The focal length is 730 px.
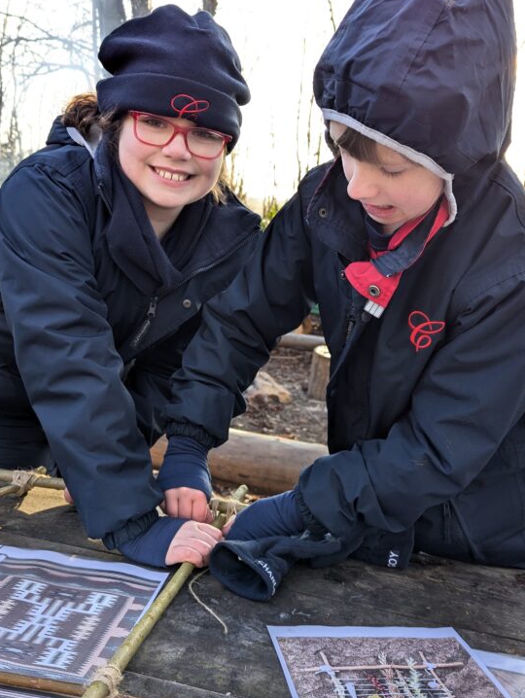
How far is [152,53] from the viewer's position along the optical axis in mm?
1699

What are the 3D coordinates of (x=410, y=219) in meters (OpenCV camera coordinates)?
(0.29, -0.25, 1.41)

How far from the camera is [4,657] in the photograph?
111 cm

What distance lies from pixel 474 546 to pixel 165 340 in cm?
101

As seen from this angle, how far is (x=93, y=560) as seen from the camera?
1442mm

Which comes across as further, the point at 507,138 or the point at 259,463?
the point at 259,463

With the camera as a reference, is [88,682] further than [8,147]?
No

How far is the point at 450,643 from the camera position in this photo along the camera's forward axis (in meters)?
1.28

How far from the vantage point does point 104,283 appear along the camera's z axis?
1.83 metres

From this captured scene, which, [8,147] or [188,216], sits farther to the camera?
[8,147]

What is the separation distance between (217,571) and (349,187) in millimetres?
759

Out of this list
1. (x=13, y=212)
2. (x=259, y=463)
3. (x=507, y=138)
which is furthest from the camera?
(x=259, y=463)

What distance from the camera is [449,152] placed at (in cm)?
120

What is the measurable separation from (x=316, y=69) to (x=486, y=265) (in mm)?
488

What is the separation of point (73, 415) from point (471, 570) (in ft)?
2.99

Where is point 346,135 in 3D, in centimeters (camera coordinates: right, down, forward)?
(15, -38, 129)

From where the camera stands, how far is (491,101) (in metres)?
1.22

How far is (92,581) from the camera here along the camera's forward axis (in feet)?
4.47

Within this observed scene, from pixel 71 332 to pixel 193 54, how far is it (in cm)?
73

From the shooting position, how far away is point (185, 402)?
1.74 meters

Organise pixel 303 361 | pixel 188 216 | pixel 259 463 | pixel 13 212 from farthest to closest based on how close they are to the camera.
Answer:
pixel 303 361, pixel 259 463, pixel 188 216, pixel 13 212

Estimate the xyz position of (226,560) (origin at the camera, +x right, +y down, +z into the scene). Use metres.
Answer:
(-0.07, 0.40, 1.40)

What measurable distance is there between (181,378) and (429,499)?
0.67 m
